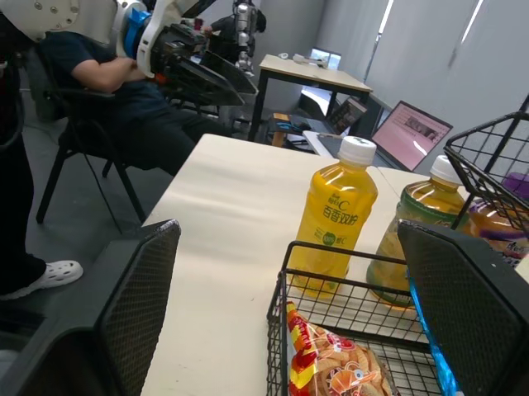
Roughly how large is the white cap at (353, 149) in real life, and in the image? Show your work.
Physical size: about 3.1 cm
Endpoints: (340, 146), (374, 155)
Size in pixels = sqrt((374 - 340)^2 + (155 - 146)^2) = 35 px
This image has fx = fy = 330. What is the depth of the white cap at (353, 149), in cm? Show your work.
Depth = focal length * physical size / size in pixels = 330 * 3.1 / 35 = 29.2 cm
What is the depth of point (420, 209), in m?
0.302
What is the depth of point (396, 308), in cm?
33.5
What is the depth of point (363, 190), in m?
0.293
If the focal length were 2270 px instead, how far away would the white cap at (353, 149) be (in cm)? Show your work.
Depth = focal length * physical size / size in pixels = 2270 * 3.1 / 35 = 201.1 cm
